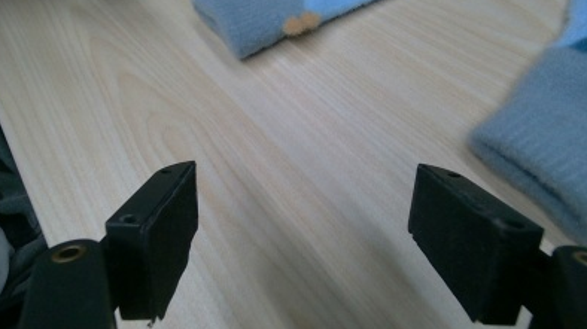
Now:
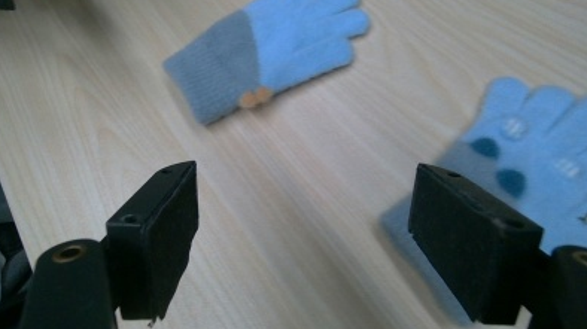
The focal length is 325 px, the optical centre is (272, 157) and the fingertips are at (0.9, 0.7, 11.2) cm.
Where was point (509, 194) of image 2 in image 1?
out of view
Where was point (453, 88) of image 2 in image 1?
[527, 4]
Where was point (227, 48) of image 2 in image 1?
out of view
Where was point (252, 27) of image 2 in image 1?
out of view
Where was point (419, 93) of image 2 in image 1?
[487, 12]
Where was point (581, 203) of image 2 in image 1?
out of view
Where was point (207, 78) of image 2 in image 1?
[245, 6]
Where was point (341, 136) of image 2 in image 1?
[404, 59]
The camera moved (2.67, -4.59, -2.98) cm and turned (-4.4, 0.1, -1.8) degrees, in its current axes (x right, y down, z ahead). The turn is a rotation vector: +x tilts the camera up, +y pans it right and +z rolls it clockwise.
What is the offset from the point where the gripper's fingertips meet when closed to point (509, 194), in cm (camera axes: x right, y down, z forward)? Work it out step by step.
In image 1: out of view, so can't triangulate
Estimated depth ≈ 14.6 cm
Right of the camera ≈ 10.8 cm
Down from the camera ≈ 1.7 cm
From the fingertips = (right, down, depth) - fingertips = (10.8, 1.7, 14.6) - (0.9, 0.7, 11.2) = (9.9, 1.0, 3.4) cm
Would closing now pinch that exact spot? no
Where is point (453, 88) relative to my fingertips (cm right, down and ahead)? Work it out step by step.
In image 1: (527, 4)
Lens distortion: small
Without the rotation = (527, 4) rotated by (4.4, -0.1, 1.8) degrees = (541, -19)
Disparity in y = -19 - 88 = -107 px
Pixels from centre = -19 - 157 = -176 px
Depth = (focal length × move down - pixels from centre × move ahead) / disparity = (325 × (-4.59) - (-176) × (-2.98)) / (-107) = (-1491.75 - 524.48) / (-107) = -2016.23 / (-107) = 18.8 cm
Right of the camera = (x - centre x) × depth / focal length = (453 - 272) × 18.8 / 325 = 10.5 cm
Down from the camera = (y - centre y) × depth / focal length = (88 - 157) × 18.8 / 325 = -4.0 cm
From the fingertips = (right, down, depth) - fingertips = (10.5, -4.0, 18.8) - (0.9, 0.7, 11.2) = (9.6, -4.7, 7.6) cm
Would closing now pinch that exact spot? no
